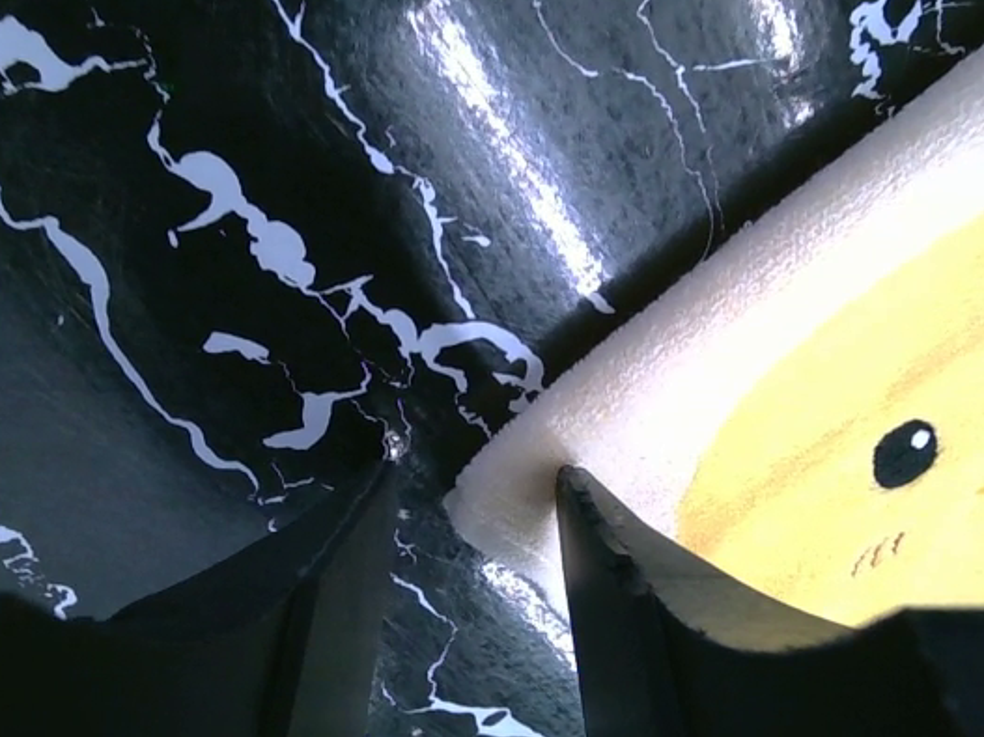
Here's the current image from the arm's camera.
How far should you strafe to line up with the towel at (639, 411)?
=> Probably 3.4 centimetres right.
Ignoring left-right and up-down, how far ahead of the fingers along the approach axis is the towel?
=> 1.3 centimetres forward.
